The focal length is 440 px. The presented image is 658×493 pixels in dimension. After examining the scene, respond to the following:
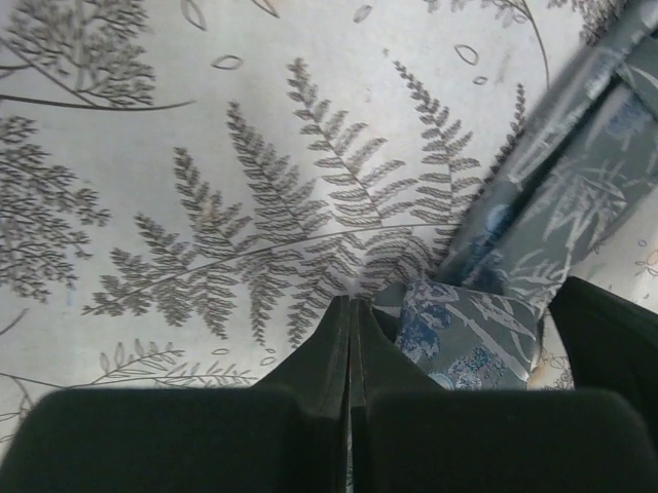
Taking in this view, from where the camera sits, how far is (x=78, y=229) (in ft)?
0.384

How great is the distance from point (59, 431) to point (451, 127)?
0.127 meters

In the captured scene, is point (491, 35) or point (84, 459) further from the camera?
point (491, 35)

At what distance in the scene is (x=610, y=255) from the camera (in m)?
0.183

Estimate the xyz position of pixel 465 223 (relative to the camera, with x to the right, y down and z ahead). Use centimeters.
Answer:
(4.8, -0.8, 15.1)

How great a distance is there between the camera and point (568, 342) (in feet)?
0.560

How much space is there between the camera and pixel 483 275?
14.8cm

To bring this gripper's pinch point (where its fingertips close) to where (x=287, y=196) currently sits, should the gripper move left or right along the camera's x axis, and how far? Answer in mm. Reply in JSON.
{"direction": "left", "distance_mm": 20}

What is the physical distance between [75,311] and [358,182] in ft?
0.288

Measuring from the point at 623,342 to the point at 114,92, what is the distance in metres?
0.174

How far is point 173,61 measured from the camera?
10.6cm

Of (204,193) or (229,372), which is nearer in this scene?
(204,193)

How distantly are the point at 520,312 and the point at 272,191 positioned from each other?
0.082 meters

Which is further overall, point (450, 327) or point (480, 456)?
point (450, 327)

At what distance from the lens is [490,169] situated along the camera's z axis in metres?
0.146

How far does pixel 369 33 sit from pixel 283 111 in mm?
31

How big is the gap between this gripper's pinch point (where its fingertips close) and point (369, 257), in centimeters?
1.8

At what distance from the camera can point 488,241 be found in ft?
0.485

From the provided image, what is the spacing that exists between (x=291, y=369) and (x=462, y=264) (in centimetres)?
8.6

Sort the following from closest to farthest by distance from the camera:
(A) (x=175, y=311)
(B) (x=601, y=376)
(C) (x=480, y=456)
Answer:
(C) (x=480, y=456) < (A) (x=175, y=311) < (B) (x=601, y=376)

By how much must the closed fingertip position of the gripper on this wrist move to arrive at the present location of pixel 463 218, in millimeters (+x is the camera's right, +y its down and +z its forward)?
(39, -30, 2)

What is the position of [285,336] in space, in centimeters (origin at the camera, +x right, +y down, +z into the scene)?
(-1.5, 3.0, 15.1)

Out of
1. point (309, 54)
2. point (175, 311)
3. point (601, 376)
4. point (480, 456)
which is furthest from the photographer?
point (601, 376)

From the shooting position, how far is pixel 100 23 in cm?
10.0

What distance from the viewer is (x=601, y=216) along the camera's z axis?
5.66 inches

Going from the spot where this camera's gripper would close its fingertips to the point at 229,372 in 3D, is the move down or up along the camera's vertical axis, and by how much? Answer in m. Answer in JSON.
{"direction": "down", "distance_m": 0.022}

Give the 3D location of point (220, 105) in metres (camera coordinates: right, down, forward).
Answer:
(-0.027, -0.036, 0.114)
